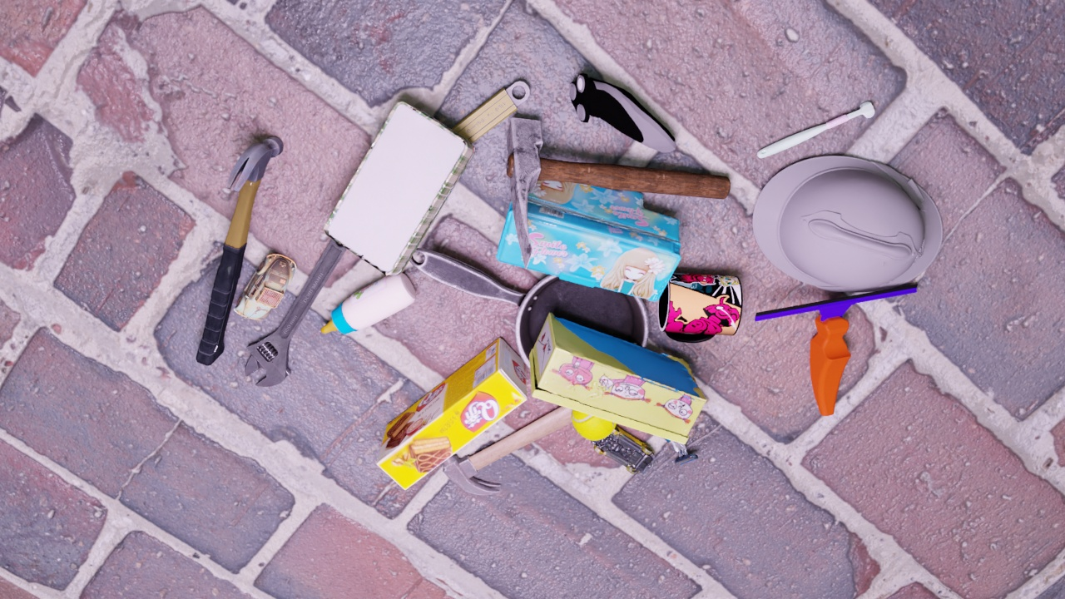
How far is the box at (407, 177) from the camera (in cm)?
98.9
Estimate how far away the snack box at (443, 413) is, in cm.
109.3
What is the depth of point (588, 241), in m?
0.972
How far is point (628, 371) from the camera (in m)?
0.986
